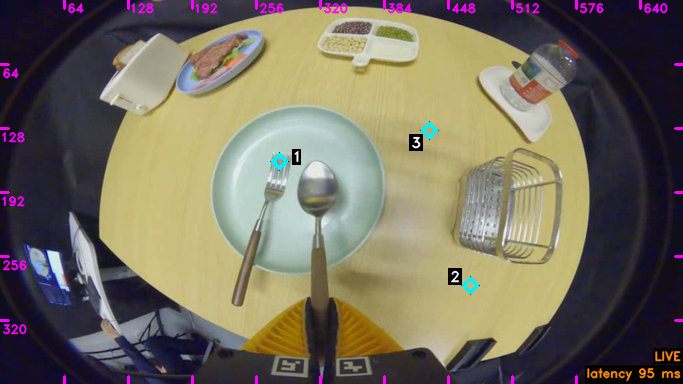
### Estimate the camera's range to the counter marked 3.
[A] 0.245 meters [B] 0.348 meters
A

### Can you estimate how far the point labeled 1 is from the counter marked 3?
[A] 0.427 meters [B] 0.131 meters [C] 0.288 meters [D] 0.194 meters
D

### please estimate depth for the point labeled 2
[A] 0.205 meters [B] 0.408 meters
A

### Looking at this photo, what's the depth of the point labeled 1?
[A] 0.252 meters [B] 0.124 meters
A

